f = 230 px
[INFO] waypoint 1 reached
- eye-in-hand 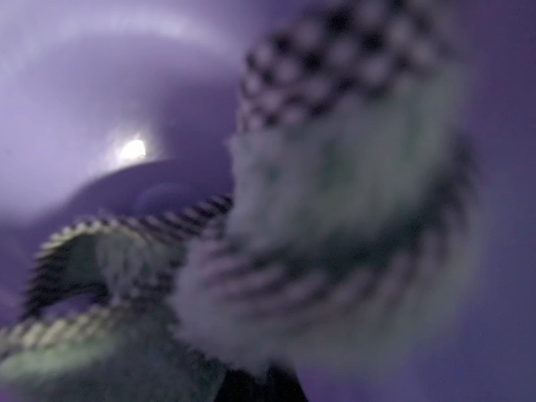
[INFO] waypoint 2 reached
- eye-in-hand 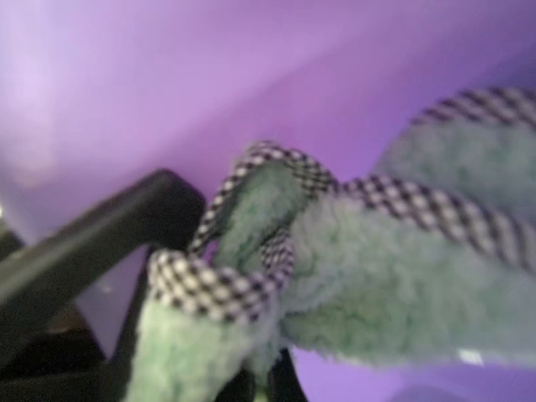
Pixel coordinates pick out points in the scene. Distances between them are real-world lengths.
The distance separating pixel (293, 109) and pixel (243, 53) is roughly 0.8 inches.
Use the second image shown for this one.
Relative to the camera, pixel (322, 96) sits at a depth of 2.7 inches.
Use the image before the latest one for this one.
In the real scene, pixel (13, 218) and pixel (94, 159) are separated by 1.1 inches, point to point.
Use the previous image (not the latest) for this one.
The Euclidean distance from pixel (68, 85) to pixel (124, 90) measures 0.5 inches.
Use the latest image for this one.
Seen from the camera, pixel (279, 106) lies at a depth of 2.7 inches.
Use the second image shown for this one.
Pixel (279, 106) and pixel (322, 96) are 0.5 inches apart.
